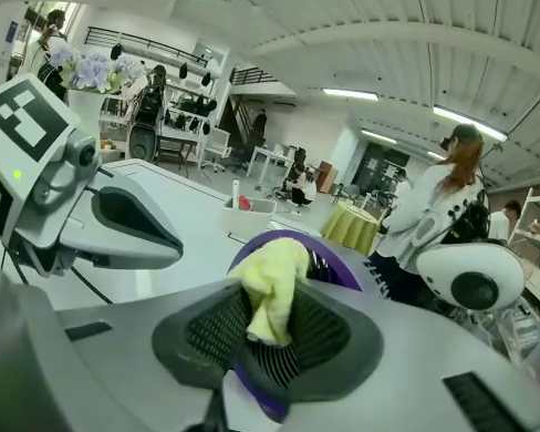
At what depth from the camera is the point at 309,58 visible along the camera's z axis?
2.389m

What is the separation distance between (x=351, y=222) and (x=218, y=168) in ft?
9.819

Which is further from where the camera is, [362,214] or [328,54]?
[328,54]

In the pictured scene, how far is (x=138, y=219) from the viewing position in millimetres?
141

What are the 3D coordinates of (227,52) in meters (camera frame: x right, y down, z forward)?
(-0.898, -3.333, 2.440)

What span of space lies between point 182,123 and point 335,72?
10.602 feet

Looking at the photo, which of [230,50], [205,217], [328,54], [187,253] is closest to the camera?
[187,253]

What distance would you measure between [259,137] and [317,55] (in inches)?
88.33

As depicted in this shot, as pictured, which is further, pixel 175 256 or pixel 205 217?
pixel 205 217

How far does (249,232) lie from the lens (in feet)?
1.322

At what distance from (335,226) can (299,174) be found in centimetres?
171.4

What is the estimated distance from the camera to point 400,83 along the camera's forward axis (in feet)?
6.330

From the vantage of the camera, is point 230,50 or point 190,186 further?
point 230,50

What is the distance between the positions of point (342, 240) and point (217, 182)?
90.31 inches

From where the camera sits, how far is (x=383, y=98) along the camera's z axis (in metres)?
2.673

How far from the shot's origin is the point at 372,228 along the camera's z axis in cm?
155.8

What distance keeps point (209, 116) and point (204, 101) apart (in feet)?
1.164

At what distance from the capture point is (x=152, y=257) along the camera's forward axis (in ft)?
0.398

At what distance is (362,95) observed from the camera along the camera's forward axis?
2.408m

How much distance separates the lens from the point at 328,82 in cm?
312.2

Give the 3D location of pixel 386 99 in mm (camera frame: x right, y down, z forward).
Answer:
(2565, -2467, 2648)

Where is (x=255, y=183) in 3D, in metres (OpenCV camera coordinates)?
(-0.336, -0.729, 3.674)

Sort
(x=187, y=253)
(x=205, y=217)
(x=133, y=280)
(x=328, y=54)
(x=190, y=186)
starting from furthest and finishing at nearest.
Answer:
(x=328, y=54) → (x=190, y=186) → (x=205, y=217) → (x=187, y=253) → (x=133, y=280)
